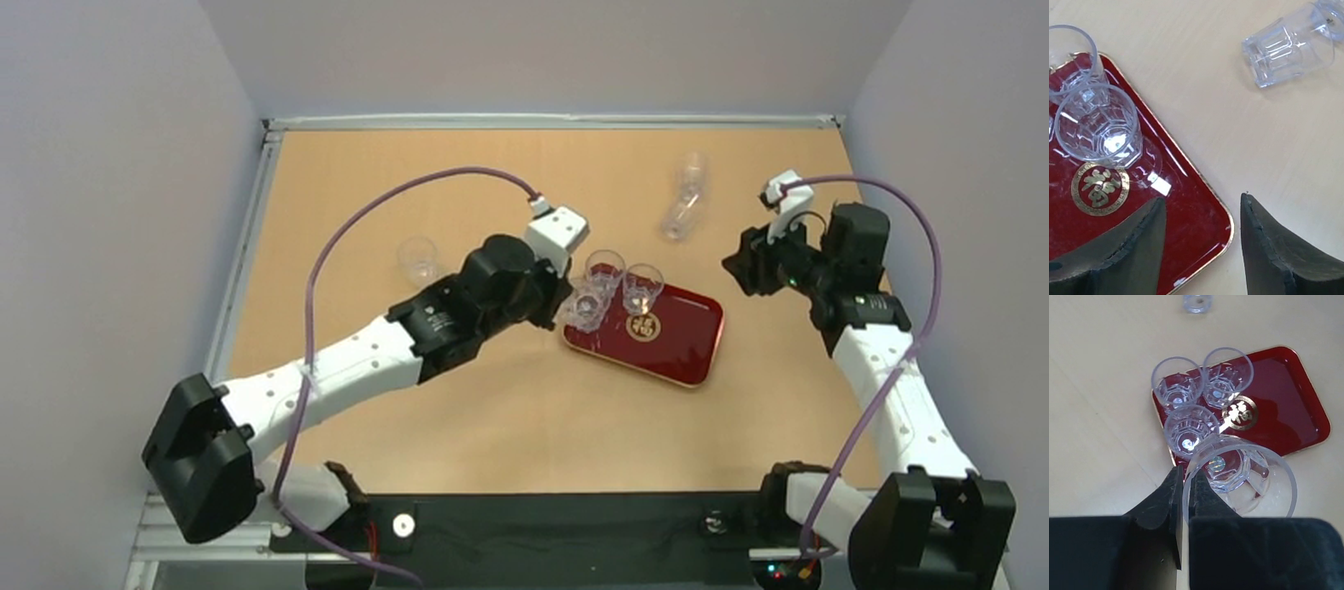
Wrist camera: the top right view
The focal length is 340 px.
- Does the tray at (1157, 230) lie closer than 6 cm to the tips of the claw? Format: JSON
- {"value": true}
